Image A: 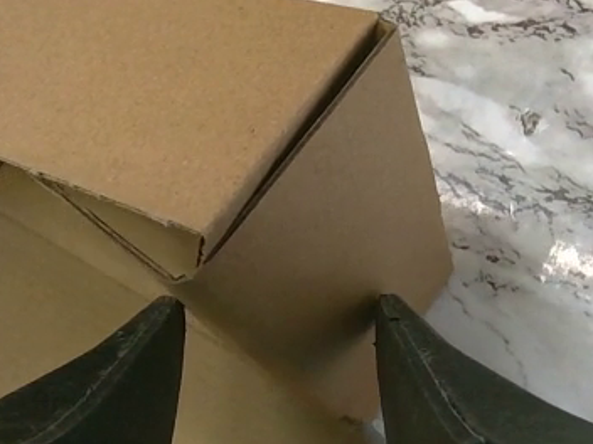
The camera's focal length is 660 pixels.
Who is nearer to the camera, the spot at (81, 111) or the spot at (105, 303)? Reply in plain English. I'd say the spot at (81, 111).
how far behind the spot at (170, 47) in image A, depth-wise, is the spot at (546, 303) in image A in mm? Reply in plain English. Looks like 45 millimetres.
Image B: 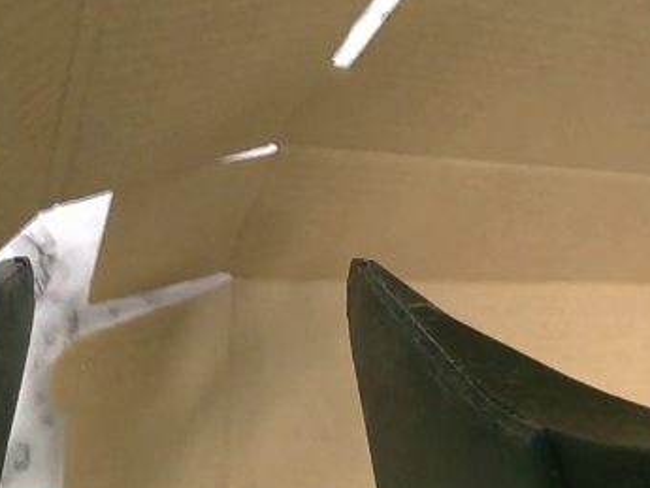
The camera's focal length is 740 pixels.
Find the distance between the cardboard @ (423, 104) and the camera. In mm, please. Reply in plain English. The camera is 157 millimetres from the cardboard @ (423, 104).
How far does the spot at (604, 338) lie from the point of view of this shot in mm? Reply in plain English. It's roughly 260 millimetres from the lens.
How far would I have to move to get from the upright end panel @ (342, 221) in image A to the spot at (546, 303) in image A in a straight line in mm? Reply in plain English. 70 millimetres or so.
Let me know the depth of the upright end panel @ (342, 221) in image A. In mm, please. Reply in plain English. 124 millimetres, roughly.
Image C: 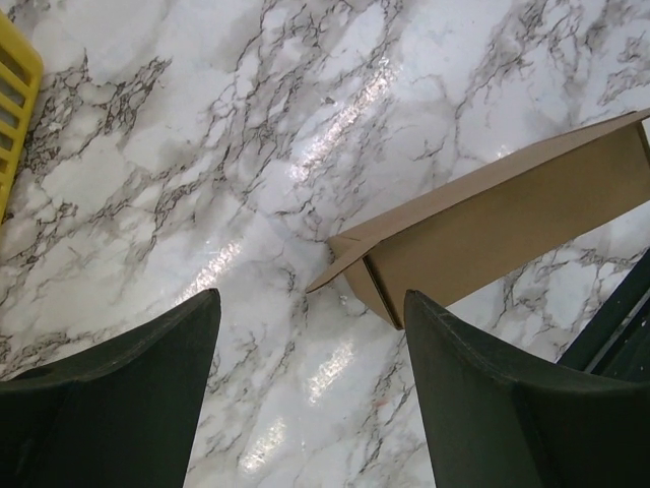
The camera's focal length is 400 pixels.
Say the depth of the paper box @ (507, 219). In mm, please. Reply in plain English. The depth is 214 millimetres.
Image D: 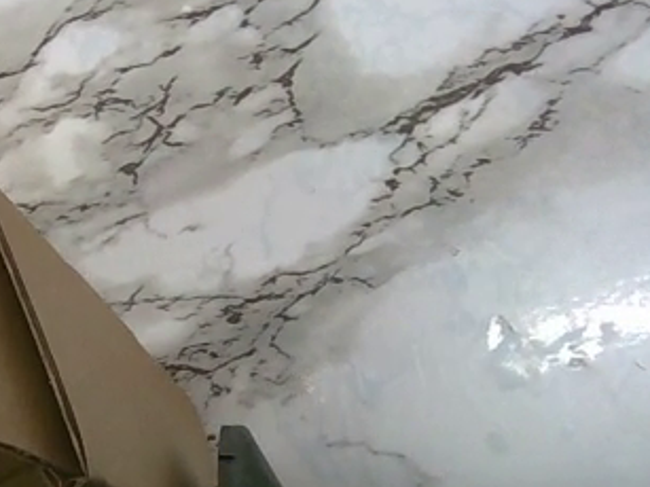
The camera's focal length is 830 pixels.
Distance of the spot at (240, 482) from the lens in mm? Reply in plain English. Approximately 111 millimetres.
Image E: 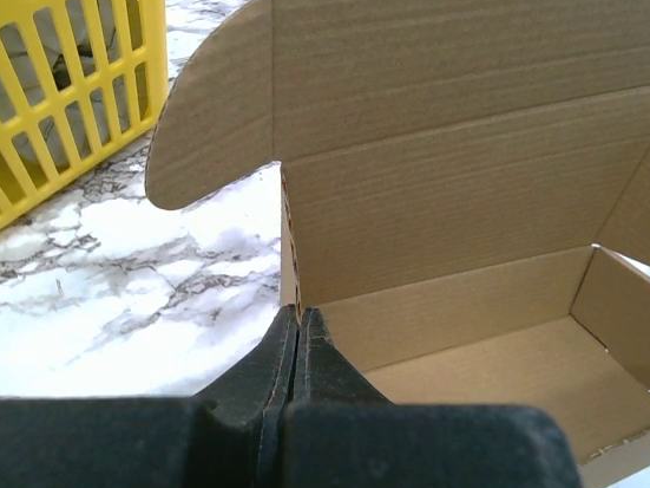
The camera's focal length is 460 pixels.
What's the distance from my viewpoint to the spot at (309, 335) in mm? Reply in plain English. Roughly 118 millimetres.
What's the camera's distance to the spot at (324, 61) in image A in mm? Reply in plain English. Maybe 107 millimetres.
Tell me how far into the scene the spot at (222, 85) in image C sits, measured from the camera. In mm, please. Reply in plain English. About 288 millimetres from the camera.
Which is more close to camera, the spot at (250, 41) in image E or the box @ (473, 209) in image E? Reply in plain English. That's the spot at (250, 41) in image E.
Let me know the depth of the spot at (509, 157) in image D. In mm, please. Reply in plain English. 183 millimetres, roughly.
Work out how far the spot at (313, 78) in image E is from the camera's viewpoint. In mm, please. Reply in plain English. I'd estimate 125 millimetres.
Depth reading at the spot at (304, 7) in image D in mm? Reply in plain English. I'd say 199 millimetres.
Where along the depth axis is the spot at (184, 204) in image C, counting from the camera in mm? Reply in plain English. 284 millimetres or so.
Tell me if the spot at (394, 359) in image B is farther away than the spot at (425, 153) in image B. No.
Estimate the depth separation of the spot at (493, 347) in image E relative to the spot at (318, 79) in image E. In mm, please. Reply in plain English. Something like 127 millimetres.
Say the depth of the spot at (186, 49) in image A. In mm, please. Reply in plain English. The depth is 118 millimetres.
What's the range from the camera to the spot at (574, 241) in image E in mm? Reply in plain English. About 230 millimetres from the camera.
